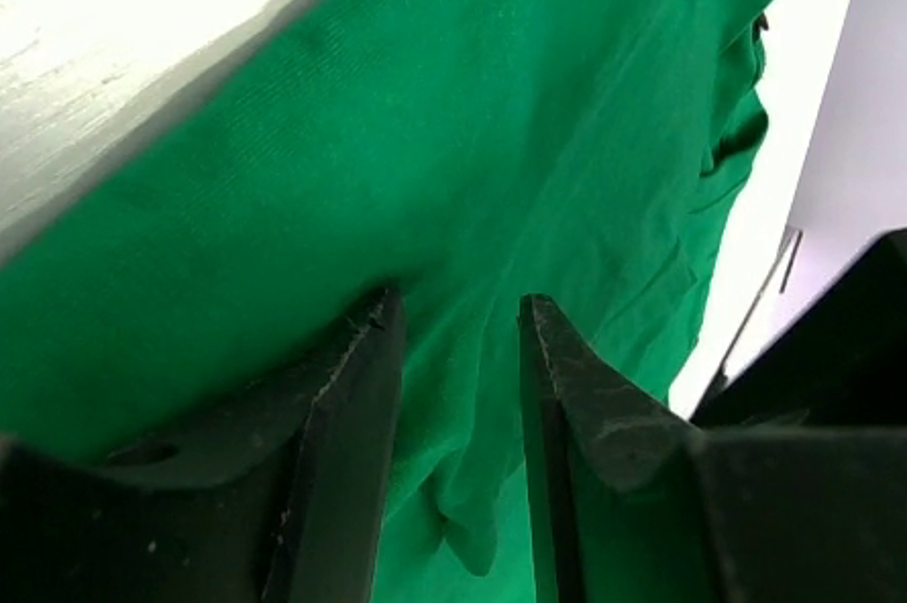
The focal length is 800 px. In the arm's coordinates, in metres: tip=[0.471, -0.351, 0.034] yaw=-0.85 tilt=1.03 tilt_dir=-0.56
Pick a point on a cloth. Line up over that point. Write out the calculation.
Cloth: pixel (514, 111)
Where the gripper would land: (416, 292)
Offset right in the image ≈ 0.033 m
Offset up in the image ≈ 0.024 m
Image right, in the arm's axes = (cos(yaw), sin(yaw)) = (cos(-0.85), sin(-0.85)) = (0.660, -0.751)
Image up, in the arm's axes = (-sin(yaw), cos(yaw)) = (0.751, 0.660)
Move = offset right * image right + offset up * image up = 0.033 * (0.660, -0.751) + 0.024 * (0.751, 0.660) = (0.040, -0.009) m
Goal = tip + move = (0.471, -0.351) + (0.040, -0.009) = (0.511, -0.360) m
Distance to move = sqrt(0.040^2 + (-0.009)^2) = 0.041 m
Lined up before moving (within 0.02 m)? 0.041 >= 0.02, so no
